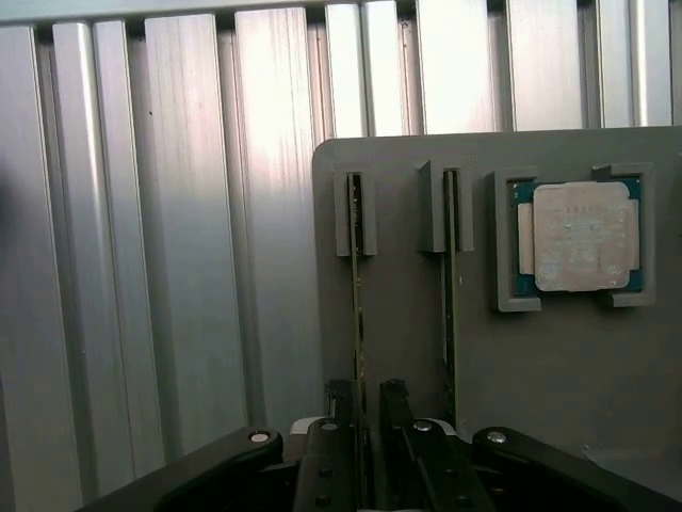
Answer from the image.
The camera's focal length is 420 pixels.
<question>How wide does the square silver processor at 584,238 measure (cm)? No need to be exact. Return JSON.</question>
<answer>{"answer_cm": 4}</answer>
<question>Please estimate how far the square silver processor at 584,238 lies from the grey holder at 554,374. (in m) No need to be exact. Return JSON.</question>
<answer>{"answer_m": 0.06}</answer>
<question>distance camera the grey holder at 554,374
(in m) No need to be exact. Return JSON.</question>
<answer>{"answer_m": 0.18}</answer>
